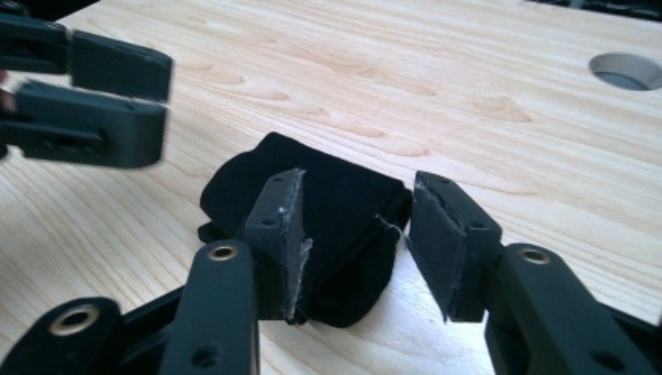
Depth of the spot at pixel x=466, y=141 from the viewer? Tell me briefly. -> Relative to the camera, the spot at pixel x=466, y=141 sits at a depth of 22.1 centimeters.
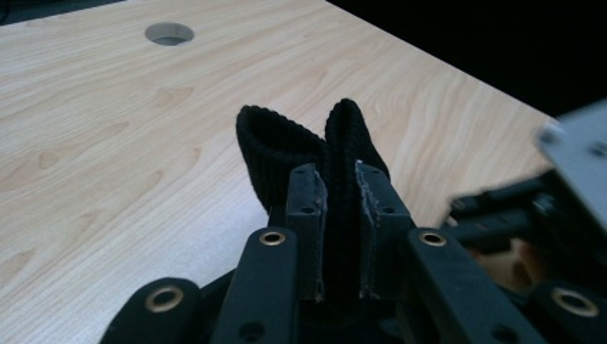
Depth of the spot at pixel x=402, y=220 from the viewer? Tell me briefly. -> Relative to the camera, the spot at pixel x=402, y=220 sits at a depth of 7.2 centimeters.
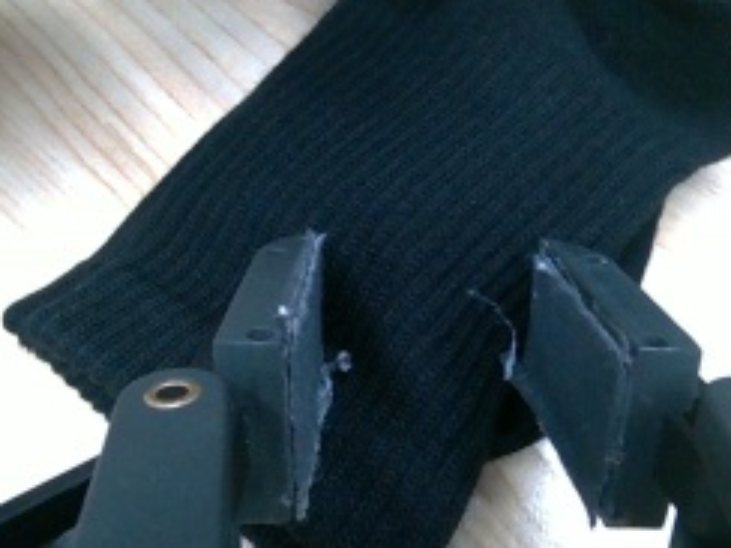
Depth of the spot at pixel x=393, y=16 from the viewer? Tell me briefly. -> Relative to the camera, the spot at pixel x=393, y=16 sits at a depth of 13.4 centimeters.
